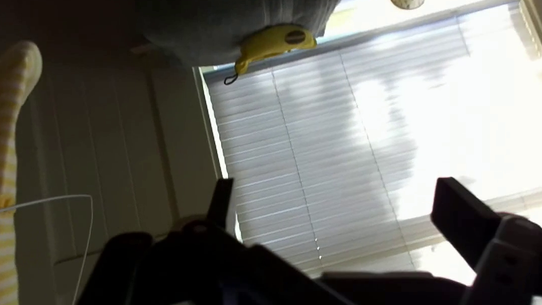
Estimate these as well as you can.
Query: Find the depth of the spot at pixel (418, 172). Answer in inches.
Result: About 36.4 inches from the camera.
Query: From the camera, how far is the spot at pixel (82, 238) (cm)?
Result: About 89.6 centimetres.
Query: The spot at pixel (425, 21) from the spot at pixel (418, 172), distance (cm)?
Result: My estimate is 40.1 centimetres.
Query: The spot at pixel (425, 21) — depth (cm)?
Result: Somewhere near 97.5 centimetres.
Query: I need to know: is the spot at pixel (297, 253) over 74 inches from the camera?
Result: no
